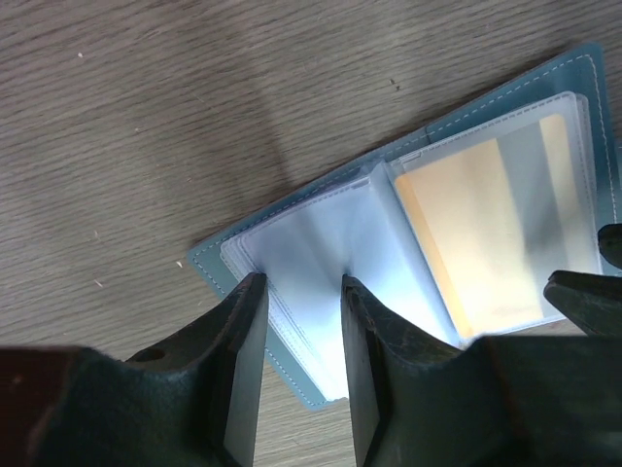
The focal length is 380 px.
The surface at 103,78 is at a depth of 119 millimeters.
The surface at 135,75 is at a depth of 119 millimeters.
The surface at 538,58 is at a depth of 126 millimeters.
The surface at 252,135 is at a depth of 131 millimeters.
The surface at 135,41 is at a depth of 115 millimeters.
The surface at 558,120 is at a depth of 125 millimeters.
